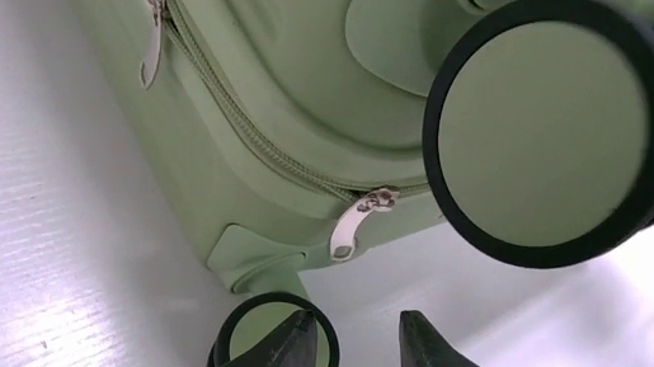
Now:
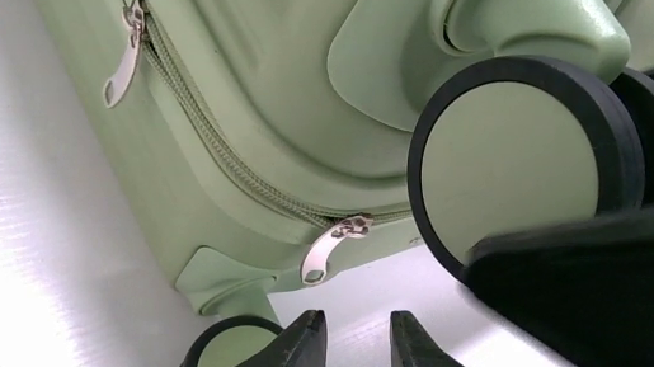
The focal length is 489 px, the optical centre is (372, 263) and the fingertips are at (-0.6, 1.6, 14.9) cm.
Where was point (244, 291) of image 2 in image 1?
[274, 268]
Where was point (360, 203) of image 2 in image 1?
[385, 176]
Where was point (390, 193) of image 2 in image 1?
[415, 164]
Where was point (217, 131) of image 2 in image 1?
[239, 106]
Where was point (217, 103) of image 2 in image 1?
[238, 78]
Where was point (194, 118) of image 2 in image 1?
[217, 94]
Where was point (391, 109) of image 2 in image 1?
[412, 75]
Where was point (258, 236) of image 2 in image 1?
[285, 212]
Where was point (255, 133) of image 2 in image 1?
[277, 107]
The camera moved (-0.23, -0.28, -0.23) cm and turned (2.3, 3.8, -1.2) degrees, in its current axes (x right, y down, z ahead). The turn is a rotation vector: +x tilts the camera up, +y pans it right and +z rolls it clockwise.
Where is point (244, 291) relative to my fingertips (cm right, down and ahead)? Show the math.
Same point in image 1: (274, 268)
Lens distortion: small
Corrected for the turn = (274, 268) rotated by (-2.3, -3.8, 1.2) degrees = (239, 285)
Parallax in y = 285 - 291 = -6 px, too small to triangulate
Depth ≈ 25.2 cm
Right of the camera = (x - centre x) × depth / focal length = (244 - 372) × 25.2 / 489 = -6.6 cm
Down from the camera = (y - centre y) × depth / focal length = (291 - 263) × 25.2 / 489 = 1.4 cm
Offset = (right, down, depth) - fingertips = (-6.6, 1.4, 25.2) - (-0.6, 1.6, 14.9) = (-6.0, -0.2, 10.3) cm
If I closed now, would that point be between the fingertips? no
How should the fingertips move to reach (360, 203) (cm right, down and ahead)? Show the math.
Same point in image 1: (385, 176)
Lens distortion: small
Corrected for the turn = (385, 176) rotated by (-2.3, -3.8, 1.2) degrees = (354, 196)
Parallax in y = 196 - 203 = -7 px, too small to triangulate
Depth ≈ 18.9 cm
Right of the camera = (x - centre x) × depth / focal length = (360 - 372) × 18.9 / 489 = -0.5 cm
Down from the camera = (y - centre y) × depth / focal length = (203 - 263) × 18.9 / 489 = -2.3 cm
Offset = (right, down, depth) - fingertips = (-0.5, -2.3, 18.9) - (-0.6, 1.6, 14.9) = (0.1, -3.9, 4.0) cm
If I closed now, would that point be between the fingertips? no
